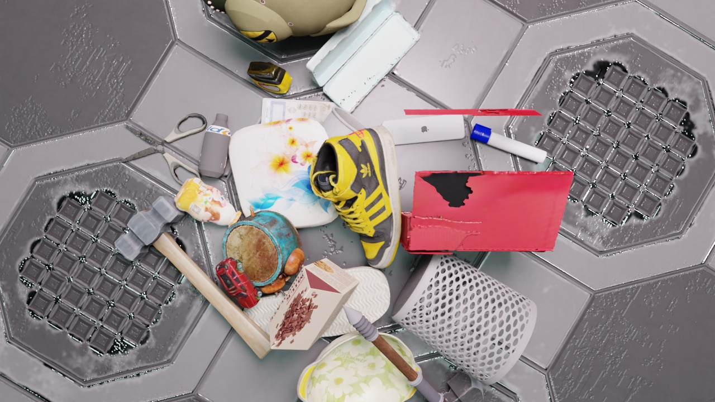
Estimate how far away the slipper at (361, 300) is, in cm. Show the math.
Edge pixels: (257, 325), (387, 281)
Real size parallel to the image plane ≈ 23.8 cm
Size in the image = √((387 - 257)² + (325 - 281)²) = 137 px
Focal length ≈ 510 px
Distance from the camera = focal length · real size / size in the image = 510 · 23.8 / 137 = 88.6 cm
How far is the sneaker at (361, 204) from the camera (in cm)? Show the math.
Edge pixels: (360, 129), (378, 269)
Real size parallel to the image plane ≈ 22.3 cm
Size in the image = √((378 - 360)² + (269 - 129)²) = 141 px
Distance from the camera = focal length · real size / size in the image = 510 · 22.3 / 141 = 80.7 cm
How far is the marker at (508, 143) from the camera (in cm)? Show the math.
Edge pixels: (472, 130), (545, 158)
Real size parallel to the image plane ≈ 13.9 cm
Size in the image = √((545 - 472)² + (158 - 130)²) = 78 px
Distance from the camera = focal length · real size / size in the image = 510 · 13.9 / 78 = 90.9 cm
